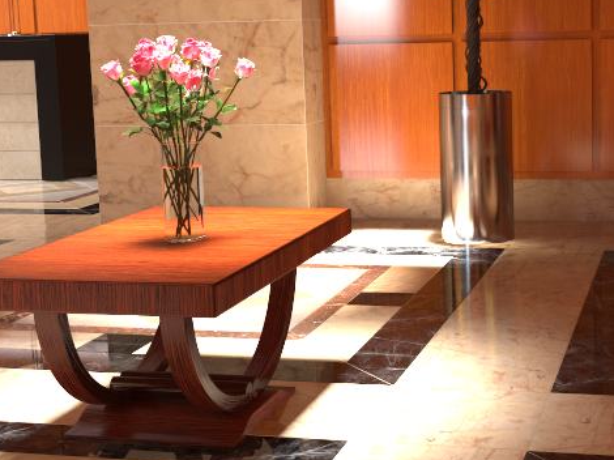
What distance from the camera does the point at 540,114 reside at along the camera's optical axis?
6.51 m

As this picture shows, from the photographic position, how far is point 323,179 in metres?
6.96

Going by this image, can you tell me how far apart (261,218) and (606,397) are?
48.3 inches

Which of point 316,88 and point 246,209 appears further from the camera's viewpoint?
point 316,88

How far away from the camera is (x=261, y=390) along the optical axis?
3.57 m

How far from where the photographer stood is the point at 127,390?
139 inches

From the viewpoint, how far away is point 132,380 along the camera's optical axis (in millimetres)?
3570

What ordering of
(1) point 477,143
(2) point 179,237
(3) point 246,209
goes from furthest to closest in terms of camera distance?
(1) point 477,143, (3) point 246,209, (2) point 179,237

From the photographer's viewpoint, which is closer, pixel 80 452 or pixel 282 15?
pixel 80 452

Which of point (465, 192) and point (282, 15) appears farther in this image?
point (282, 15)

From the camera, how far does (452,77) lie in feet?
21.8

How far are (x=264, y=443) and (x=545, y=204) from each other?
3740 millimetres

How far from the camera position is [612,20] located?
6287 millimetres

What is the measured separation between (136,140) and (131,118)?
0.13 meters

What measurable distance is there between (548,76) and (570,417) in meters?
3.48

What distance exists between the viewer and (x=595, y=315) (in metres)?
4.45

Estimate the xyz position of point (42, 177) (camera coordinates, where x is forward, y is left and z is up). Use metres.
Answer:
(9.39, 2.07, 0.42)

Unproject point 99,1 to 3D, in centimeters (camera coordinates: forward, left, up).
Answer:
(691, 121, 134)

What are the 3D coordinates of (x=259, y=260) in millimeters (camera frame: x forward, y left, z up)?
(3117, 124, -80)

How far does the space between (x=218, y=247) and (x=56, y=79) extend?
246 inches

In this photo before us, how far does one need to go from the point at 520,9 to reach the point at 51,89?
4233mm

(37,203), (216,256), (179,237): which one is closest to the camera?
(216,256)

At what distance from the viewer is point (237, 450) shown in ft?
10.6
